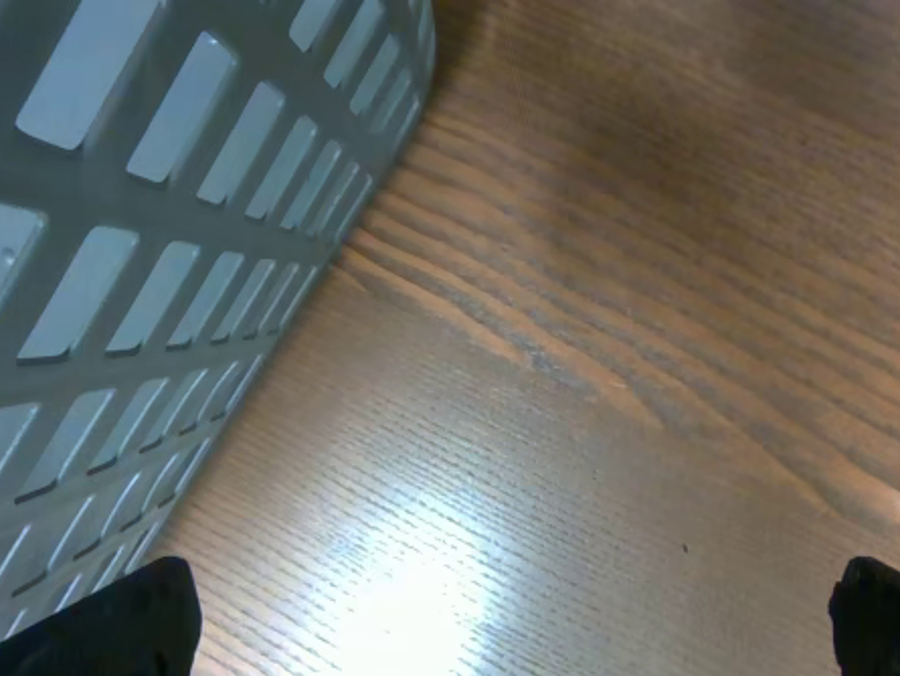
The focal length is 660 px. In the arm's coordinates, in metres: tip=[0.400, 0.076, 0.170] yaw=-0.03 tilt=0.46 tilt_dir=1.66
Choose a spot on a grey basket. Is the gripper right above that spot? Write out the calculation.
Grey basket: at (128, 150)
Where the gripper would land: (530, 446)
Error right in the picture: about -0.061 m
Error up in the picture: about 0.067 m
Picture right, in the arm's axes = (cos(yaw), sin(yaw)) = (cos(-0.03), sin(-0.03)) = (1.000, -0.030)
Picture up, in the arm's axes = (-sin(yaw), cos(yaw)) = (0.030, 1.000)
Move = error right * picture right + error up * picture up = -0.061 * (1.000, -0.030) + 0.067 * (0.030, 1.000) = (-0.059, 0.069) m
Goal = tip + move = (0.400, 0.076) + (-0.059, 0.069) = (0.341, 0.145) m
Distance to move = sqrt((-0.059)^2 + 0.069^2) = 0.091 m
Lined up (within 0.02 m)? 0.091 >= 0.02, so no
